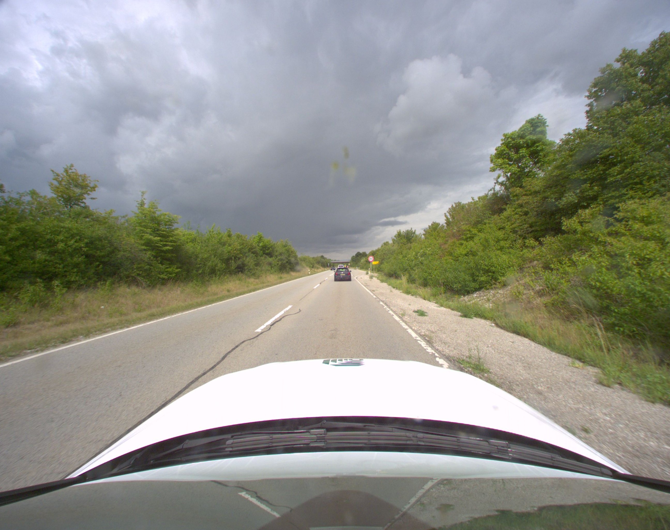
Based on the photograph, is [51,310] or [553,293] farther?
[51,310]

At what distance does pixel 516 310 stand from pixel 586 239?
291cm

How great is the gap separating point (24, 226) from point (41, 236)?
0.74 m

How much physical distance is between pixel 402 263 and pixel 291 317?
17652 millimetres

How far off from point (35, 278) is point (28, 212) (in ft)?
13.7

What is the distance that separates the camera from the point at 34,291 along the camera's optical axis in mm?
8011

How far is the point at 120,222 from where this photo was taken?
15.2 meters

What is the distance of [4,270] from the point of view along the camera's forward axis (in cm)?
803

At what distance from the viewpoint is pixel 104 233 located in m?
11.6

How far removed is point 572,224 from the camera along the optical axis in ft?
30.2

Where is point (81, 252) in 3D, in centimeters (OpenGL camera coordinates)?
(-1072, 46, -1042)

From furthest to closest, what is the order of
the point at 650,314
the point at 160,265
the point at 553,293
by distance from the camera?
the point at 160,265 > the point at 553,293 > the point at 650,314

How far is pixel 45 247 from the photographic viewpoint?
30.5ft

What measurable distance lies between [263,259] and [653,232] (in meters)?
38.2

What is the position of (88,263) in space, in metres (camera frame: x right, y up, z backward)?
(-11.19, 0.00, -11.16)

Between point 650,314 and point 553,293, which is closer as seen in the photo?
point 650,314

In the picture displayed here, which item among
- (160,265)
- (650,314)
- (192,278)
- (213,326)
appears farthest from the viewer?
(192,278)

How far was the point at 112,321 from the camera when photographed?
8.47m

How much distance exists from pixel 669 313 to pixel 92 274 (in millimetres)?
17374

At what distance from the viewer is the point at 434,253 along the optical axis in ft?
65.9

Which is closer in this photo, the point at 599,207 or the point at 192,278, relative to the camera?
the point at 599,207

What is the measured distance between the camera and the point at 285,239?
4987 cm

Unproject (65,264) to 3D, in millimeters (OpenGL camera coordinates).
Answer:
(-10816, -32, -9882)
